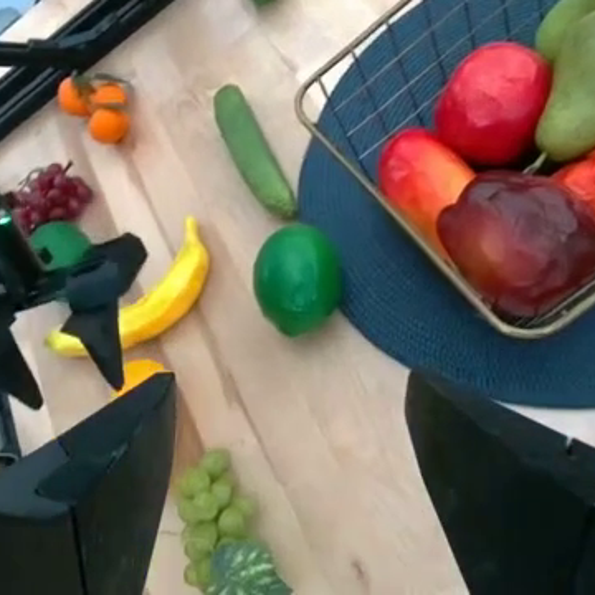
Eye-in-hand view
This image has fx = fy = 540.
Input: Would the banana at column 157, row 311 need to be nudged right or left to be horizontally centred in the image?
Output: Right
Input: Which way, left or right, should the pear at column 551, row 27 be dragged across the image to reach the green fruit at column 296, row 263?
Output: Left
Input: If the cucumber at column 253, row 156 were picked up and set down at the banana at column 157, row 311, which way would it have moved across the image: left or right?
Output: Left
